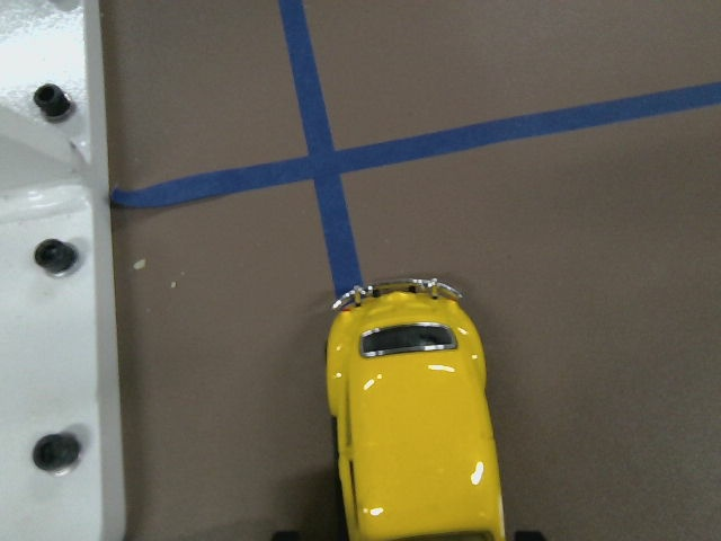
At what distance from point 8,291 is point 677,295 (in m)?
0.230

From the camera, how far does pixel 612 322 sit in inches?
6.95

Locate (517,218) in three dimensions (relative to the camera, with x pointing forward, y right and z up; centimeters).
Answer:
(19.0, 5.7, 1.8)

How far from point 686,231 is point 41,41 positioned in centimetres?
26.1

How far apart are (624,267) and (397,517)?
0.118 meters

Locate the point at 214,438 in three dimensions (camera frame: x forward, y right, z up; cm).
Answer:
(16.7, -4.7, -5.5)

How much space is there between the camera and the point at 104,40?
0.731 ft

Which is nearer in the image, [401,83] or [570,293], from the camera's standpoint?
[570,293]

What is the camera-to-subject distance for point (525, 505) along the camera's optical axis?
15.8 cm

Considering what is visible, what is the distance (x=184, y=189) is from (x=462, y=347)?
4.74 inches

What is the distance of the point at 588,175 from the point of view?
19.5 cm

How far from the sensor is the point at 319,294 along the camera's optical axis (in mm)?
182

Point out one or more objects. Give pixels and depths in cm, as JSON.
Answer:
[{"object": "car", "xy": [419, 434], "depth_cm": 13.4}]

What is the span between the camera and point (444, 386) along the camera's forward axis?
0.138 m

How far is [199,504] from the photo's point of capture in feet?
0.528

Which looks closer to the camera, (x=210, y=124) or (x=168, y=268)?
(x=168, y=268)

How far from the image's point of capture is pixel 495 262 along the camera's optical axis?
7.27 inches

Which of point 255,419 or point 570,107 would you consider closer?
point 255,419
